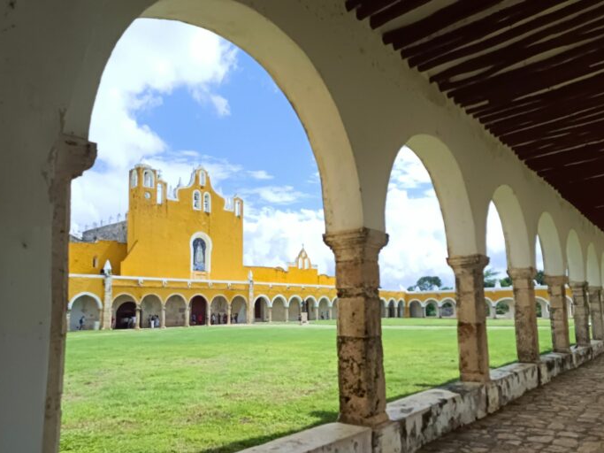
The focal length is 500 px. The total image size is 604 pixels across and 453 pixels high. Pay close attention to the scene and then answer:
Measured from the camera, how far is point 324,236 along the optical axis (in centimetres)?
413

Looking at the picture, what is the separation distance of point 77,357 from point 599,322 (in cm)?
1383

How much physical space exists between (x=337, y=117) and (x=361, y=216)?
2.61ft

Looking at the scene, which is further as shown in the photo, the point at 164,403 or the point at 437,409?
the point at 164,403

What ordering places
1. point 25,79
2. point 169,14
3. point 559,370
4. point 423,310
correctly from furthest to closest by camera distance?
point 423,310
point 559,370
point 169,14
point 25,79

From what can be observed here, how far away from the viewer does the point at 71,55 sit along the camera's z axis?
2.02 m

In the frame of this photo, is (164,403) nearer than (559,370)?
Yes

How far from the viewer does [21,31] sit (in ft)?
6.11

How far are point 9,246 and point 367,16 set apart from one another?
3.27 m

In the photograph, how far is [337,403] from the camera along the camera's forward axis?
252 inches

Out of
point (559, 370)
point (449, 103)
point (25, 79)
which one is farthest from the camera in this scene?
point (559, 370)

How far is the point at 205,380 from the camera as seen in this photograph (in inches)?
343

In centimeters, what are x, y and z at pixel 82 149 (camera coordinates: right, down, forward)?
(-89, -31, 204)

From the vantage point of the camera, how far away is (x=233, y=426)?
5.31m

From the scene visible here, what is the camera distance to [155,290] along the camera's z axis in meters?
33.1

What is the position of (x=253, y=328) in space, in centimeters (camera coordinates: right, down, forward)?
(-278, 586, 2857)

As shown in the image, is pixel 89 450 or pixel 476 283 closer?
pixel 89 450

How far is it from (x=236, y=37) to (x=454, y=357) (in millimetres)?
10070

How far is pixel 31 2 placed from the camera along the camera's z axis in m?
1.90

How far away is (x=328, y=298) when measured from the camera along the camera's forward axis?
152 ft

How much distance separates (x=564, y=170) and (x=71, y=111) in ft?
27.8

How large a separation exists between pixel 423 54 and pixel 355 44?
3.06 ft

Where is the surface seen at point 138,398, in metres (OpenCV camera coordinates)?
(-2.28, 2.39, 6.97)
